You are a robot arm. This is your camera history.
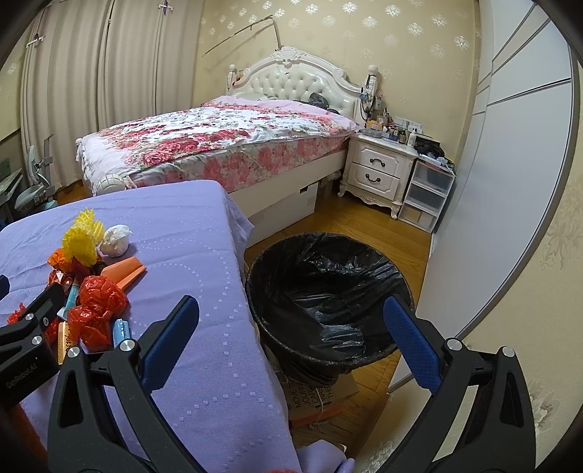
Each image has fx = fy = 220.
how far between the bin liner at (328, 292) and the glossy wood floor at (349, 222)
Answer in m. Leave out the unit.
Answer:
1.20
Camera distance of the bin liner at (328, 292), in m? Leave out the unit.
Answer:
0.43
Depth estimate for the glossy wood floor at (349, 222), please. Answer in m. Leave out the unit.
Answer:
1.56
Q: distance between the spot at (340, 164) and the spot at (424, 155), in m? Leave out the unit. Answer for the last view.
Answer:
0.68
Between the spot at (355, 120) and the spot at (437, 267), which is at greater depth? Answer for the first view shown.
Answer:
spot at (355, 120)
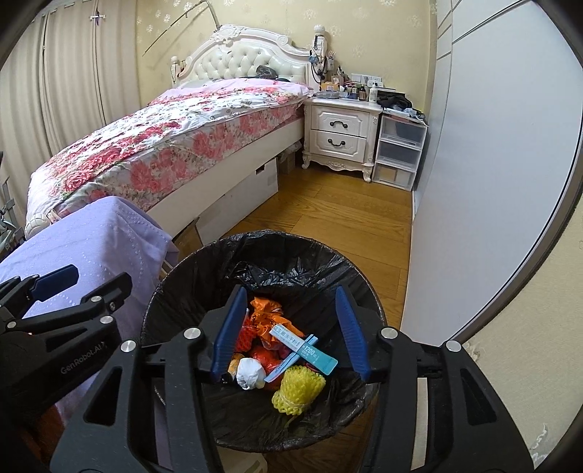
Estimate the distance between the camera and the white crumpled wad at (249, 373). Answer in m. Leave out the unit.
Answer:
0.23
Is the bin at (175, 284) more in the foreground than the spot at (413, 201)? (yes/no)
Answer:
yes
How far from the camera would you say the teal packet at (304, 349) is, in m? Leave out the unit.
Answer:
0.25
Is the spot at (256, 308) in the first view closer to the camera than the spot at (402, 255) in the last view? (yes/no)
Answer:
yes
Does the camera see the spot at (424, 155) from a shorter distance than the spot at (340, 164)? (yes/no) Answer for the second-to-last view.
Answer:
yes
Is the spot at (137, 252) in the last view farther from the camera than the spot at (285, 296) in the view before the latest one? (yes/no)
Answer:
no
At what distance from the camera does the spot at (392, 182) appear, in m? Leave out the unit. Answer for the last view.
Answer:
1.51
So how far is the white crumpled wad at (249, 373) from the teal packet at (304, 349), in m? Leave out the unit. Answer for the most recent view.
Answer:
0.07
